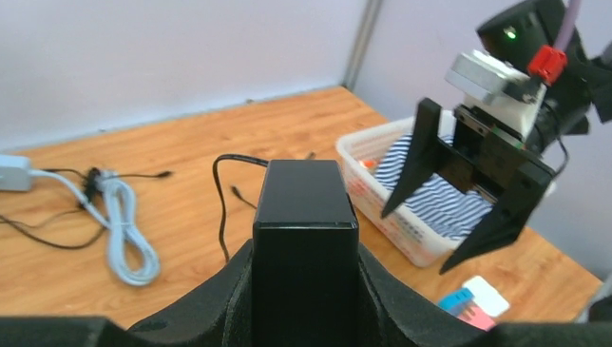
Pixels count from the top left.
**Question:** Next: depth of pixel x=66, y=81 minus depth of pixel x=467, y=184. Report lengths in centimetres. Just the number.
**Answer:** 27.0

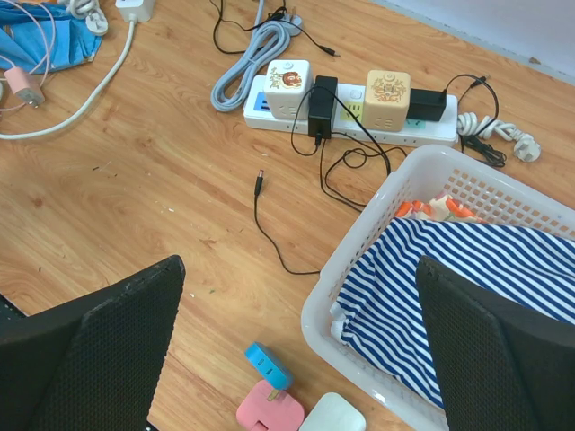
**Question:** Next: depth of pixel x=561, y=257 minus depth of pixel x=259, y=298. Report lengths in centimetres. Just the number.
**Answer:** -9.8

